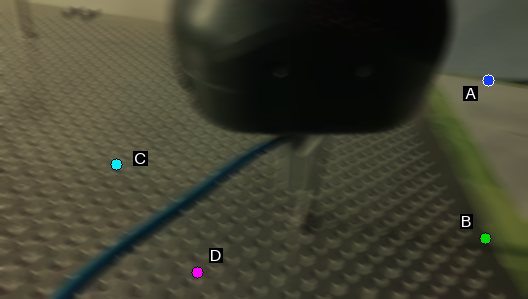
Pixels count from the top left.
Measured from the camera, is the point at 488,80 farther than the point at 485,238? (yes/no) yes
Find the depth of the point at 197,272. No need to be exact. around 9 in
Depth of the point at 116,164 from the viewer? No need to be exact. around 12 in
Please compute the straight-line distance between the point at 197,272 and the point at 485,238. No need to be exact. around 9 in
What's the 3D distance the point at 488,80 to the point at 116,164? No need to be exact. around 25 in
